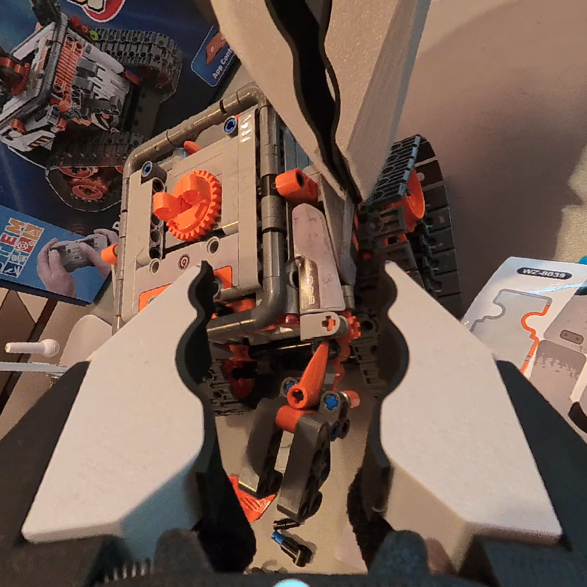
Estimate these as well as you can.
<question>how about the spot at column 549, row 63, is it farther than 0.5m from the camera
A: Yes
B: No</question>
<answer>B</answer>
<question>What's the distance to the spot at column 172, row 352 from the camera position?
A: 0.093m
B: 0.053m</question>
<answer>A</answer>
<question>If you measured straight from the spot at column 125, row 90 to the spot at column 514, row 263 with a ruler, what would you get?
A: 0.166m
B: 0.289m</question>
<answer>B</answer>
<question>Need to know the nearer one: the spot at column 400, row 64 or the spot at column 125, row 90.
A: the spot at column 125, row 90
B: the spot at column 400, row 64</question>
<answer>B</answer>
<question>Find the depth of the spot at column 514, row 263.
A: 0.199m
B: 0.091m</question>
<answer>A</answer>
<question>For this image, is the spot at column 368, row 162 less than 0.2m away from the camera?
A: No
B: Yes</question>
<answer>B</answer>
